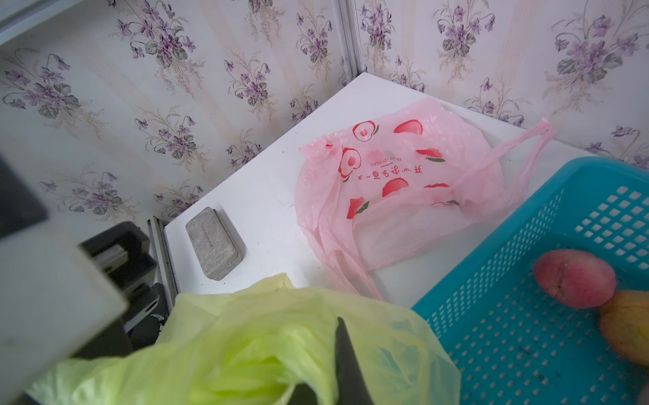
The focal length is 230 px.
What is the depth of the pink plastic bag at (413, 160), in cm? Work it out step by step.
Real size ≈ 27.9 cm
Edge pixels: (383, 116), (460, 229)
Apparent size = √((460 - 383)² + (229 - 116)²) = 137 px
Distance from the camera = focal length · real size / apparent size = 230 · 27.9 / 137 = 46.8 cm
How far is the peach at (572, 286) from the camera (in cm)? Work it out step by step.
Real size ≈ 6.1 cm
Edge pixels: (569, 306), (579, 251)
Apparent size = √((579 - 569)² + (306 - 251)²) = 56 px
Distance from the camera = focal length · real size / apparent size = 230 · 6.1 / 56 = 25.1 cm
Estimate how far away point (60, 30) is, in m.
0.378
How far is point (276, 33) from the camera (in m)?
0.572
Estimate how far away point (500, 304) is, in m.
0.304
